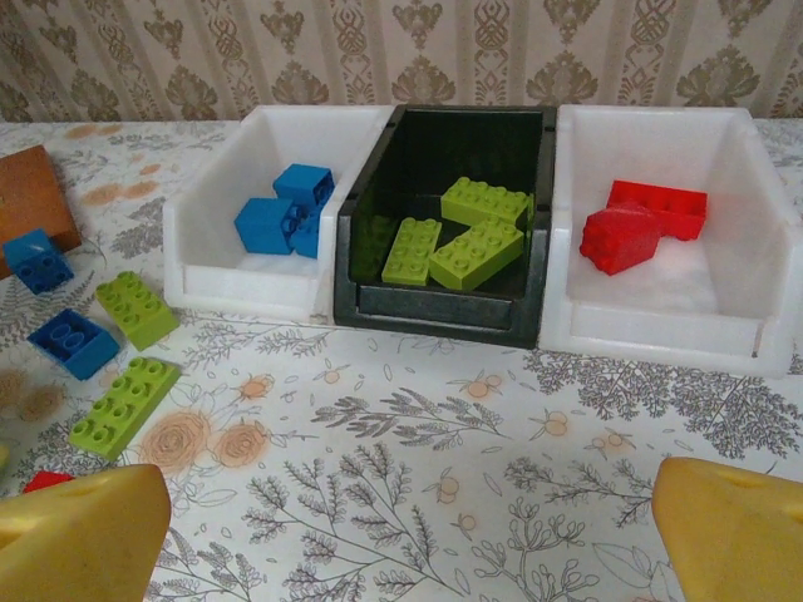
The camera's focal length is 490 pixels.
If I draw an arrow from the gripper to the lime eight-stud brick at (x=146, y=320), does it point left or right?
left
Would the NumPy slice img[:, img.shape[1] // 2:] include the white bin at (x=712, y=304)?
yes
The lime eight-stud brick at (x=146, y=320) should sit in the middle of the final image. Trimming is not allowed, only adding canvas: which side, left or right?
left
